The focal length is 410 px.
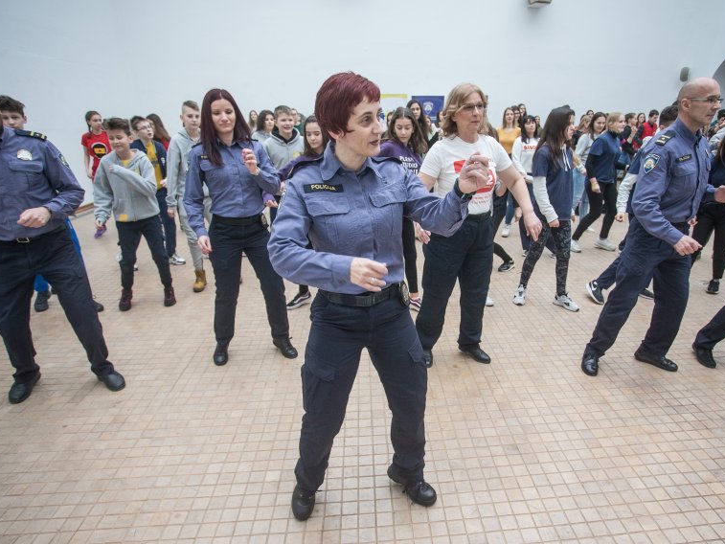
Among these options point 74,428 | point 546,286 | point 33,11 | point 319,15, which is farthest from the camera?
point 319,15

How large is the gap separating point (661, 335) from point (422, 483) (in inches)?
89.8

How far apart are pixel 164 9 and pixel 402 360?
11.3 meters

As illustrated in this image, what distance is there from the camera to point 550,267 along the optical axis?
17.2 ft

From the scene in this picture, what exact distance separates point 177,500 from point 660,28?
1498cm

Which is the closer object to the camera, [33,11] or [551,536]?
[551,536]

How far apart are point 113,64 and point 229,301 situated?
8981mm

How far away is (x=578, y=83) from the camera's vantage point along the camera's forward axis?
11.5 meters

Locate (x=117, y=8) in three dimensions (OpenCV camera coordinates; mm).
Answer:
(-5622, -6045, 9302)

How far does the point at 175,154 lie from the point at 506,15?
10.2 meters

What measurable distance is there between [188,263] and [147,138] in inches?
66.9

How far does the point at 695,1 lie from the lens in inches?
438

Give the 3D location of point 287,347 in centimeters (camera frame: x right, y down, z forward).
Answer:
(-62, 62, 338)

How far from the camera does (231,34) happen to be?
10.0 meters

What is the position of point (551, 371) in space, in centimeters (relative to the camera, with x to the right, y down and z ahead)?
(142, 75, 313)

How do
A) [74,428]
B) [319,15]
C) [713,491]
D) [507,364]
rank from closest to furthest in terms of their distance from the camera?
[713,491]
[74,428]
[507,364]
[319,15]

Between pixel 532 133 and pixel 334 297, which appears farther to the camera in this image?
pixel 532 133

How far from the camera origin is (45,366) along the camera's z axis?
3288 millimetres

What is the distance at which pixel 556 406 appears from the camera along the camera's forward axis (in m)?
2.74

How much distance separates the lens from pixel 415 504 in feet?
6.77

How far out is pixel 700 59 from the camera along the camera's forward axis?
11672mm

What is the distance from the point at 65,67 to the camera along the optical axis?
7.69 m

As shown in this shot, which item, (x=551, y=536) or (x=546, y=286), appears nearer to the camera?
(x=551, y=536)
